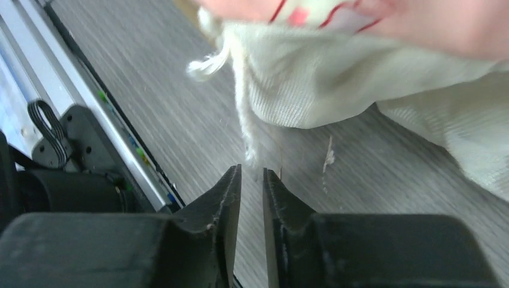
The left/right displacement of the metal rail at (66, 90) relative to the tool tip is 183 millimeters to the left.
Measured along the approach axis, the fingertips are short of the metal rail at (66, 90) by 119 millimeters.
